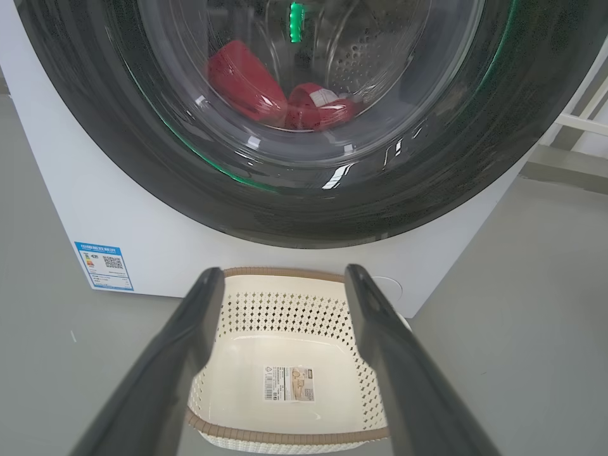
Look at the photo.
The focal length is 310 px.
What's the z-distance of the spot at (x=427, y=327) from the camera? 0.608 m
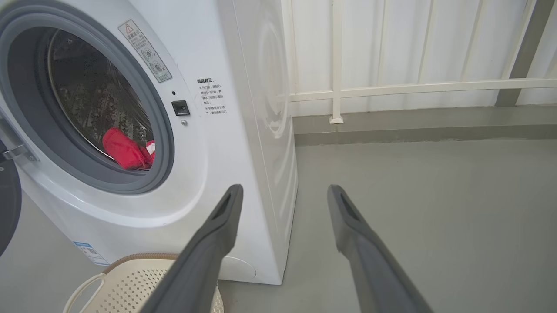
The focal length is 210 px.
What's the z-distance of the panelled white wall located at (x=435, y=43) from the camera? 0.912 m
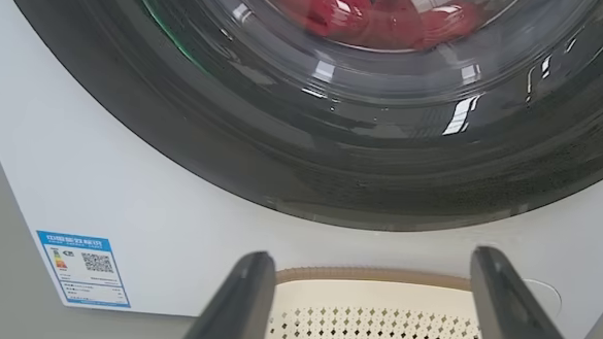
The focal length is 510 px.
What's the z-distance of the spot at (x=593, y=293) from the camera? 0.425 m
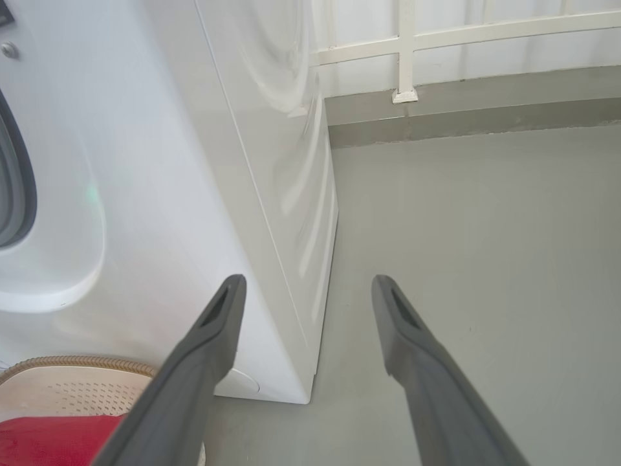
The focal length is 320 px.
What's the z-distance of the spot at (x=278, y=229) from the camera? 0.290 m
